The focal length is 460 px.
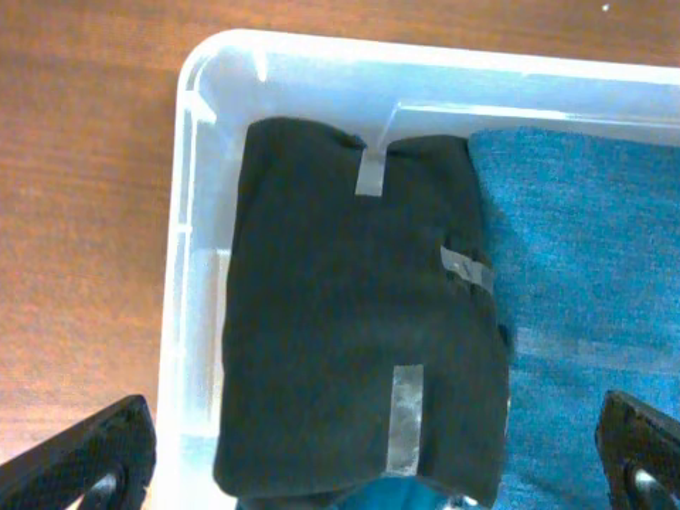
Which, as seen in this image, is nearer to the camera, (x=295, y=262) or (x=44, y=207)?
(x=295, y=262)

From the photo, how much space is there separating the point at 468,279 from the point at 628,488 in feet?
0.393

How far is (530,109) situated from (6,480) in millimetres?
247

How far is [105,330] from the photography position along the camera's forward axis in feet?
1.085

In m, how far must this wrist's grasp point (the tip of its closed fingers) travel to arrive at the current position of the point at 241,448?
0.096

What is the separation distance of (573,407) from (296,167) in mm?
182

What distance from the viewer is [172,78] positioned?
0.349m

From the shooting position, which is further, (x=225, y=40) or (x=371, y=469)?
(x=225, y=40)

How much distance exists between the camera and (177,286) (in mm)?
200

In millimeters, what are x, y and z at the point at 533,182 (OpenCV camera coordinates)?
(102, -39, 235)

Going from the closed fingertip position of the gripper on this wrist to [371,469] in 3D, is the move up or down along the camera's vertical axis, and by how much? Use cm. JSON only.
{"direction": "down", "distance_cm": 4.8}

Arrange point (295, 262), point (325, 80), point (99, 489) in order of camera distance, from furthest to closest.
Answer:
1. point (325, 80)
2. point (295, 262)
3. point (99, 489)

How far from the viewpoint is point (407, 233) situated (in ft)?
0.661

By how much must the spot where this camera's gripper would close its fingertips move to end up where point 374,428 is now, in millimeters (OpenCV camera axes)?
(6, 34, 84)

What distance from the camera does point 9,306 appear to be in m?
0.332

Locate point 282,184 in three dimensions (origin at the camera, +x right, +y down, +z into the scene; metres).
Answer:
(-0.027, -0.033, 0.221)

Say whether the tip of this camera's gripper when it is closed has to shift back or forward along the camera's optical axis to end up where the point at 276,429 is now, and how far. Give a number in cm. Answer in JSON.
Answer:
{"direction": "forward", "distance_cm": 7.9}

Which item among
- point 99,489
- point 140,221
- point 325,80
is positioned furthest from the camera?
point 140,221

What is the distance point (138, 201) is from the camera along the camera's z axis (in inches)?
13.39

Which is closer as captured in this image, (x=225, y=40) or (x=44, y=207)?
(x=225, y=40)

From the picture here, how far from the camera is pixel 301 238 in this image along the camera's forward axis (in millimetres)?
205

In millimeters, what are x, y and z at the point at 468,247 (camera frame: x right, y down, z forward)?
(59, -4, 206)

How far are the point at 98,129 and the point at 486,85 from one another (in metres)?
0.276

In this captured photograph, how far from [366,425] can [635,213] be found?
0.183 metres

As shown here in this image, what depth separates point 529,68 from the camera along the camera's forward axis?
20.5cm

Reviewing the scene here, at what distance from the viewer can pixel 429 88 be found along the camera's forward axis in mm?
225

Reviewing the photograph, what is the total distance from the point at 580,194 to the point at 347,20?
0.227m
